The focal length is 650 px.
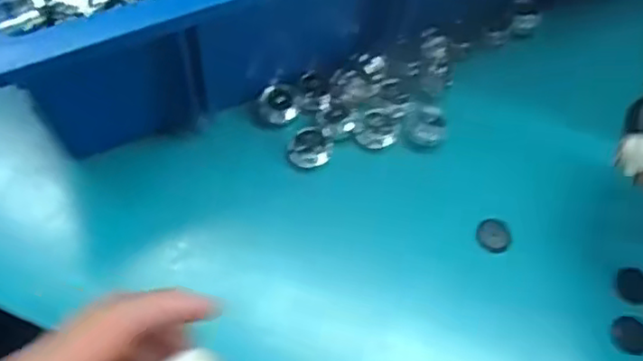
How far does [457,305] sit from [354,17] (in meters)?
0.19

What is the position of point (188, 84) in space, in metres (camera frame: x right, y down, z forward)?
(-0.073, -0.052, 0.354)

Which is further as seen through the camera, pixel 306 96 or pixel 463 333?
pixel 306 96

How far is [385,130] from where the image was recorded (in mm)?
406

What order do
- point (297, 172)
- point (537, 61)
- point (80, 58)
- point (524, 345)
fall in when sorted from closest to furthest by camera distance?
point (80, 58), point (524, 345), point (297, 172), point (537, 61)

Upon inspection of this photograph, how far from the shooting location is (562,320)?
1.182 feet

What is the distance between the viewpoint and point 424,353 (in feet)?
1.15

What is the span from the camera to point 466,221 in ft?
1.27

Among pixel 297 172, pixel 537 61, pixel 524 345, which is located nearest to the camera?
pixel 524 345

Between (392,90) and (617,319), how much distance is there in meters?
0.19

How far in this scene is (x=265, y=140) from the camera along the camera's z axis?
399 mm

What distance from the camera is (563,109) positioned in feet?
1.42

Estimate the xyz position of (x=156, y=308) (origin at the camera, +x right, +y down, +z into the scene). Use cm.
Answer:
(-6.7, 5.2, 25.8)

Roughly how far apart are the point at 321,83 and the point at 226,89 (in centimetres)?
6.3

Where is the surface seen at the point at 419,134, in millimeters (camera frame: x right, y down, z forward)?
(60, -28, 400)

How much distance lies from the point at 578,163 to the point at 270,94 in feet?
0.64

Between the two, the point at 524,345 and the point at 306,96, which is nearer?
the point at 524,345

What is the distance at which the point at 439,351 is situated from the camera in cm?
35.0

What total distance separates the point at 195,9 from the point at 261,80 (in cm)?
10.2

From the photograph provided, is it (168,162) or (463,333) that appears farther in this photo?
(168,162)

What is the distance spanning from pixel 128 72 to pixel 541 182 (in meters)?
0.25

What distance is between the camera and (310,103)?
0.41 m

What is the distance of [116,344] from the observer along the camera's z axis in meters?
0.25
